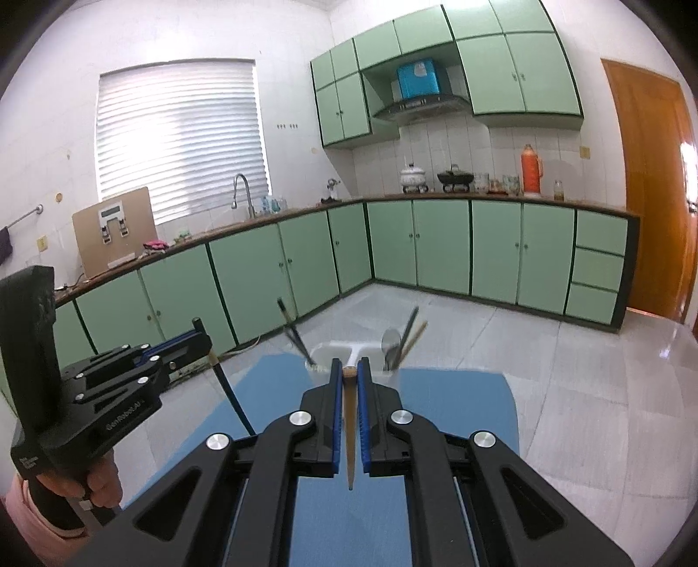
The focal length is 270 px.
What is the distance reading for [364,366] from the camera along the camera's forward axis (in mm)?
119

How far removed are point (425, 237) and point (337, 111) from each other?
4.886 feet

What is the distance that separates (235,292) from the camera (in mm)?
1548

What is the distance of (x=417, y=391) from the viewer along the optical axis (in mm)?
493

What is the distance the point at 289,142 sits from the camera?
2.15m

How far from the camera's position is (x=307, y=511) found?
28.3cm

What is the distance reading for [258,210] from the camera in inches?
81.88

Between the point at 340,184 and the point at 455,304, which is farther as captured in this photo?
the point at 340,184

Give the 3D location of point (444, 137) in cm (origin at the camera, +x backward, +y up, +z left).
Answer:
(-197.2, 142.8, -85.1)

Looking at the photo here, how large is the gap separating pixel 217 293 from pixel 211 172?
1.02 metres

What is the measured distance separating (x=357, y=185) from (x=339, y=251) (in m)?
1.18

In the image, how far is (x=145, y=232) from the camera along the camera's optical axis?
1.22 metres

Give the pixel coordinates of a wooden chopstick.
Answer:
[350, 441]

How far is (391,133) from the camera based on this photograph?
2.15 m

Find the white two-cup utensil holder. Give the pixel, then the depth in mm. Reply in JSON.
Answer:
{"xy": [349, 349], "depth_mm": 454}

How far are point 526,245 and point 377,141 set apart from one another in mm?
1804

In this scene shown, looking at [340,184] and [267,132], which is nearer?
[267,132]

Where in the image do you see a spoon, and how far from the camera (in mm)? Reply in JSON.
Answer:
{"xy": [391, 339], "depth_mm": 425}

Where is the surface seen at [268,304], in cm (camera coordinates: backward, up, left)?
(-173.1, -4.6, 53.7)
